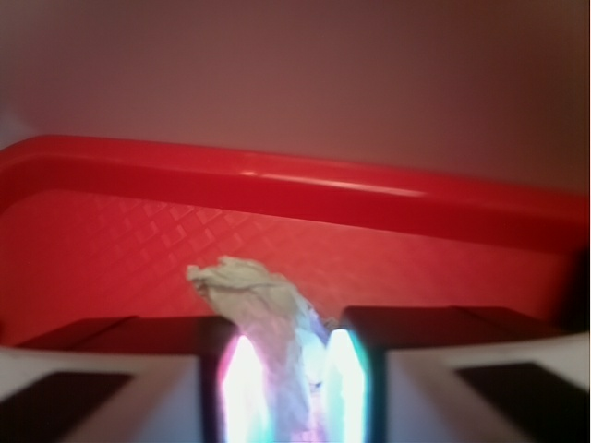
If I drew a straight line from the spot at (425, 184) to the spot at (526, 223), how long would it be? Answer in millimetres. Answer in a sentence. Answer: The real-world distance between the spot at (425, 184) and the spot at (526, 223) is approximately 43 mm.
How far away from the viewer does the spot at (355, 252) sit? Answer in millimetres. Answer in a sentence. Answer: Along the camera's viewing axis, the spot at (355, 252) is 125 mm out.
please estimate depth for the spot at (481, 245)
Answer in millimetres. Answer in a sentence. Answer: The spot at (481, 245) has a depth from the camera of 122 mm.
